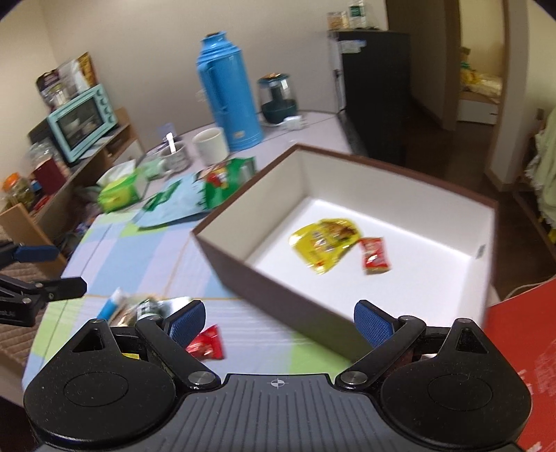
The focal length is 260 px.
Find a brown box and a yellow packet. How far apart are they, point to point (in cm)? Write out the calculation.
Brown box: pixel (264, 288), depth: about 28.0 cm
Yellow packet: pixel (325, 245), depth: about 40.4 cm
Gap across the image: about 9.9 cm
Depth gap = 40.4 - 28.0 = 12.4 cm
Total distance = sqrt(gap across the image^2 + depth gap^2) = sqrt(9.9^2 + 12.4^2) = 15.9 cm
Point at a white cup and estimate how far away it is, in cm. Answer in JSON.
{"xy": [210, 144], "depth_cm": 63.7}
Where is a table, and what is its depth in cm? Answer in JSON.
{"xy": [243, 333], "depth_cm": 34.0}
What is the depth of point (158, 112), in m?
1.247
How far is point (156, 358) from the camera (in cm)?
6.9
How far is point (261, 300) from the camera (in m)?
0.318
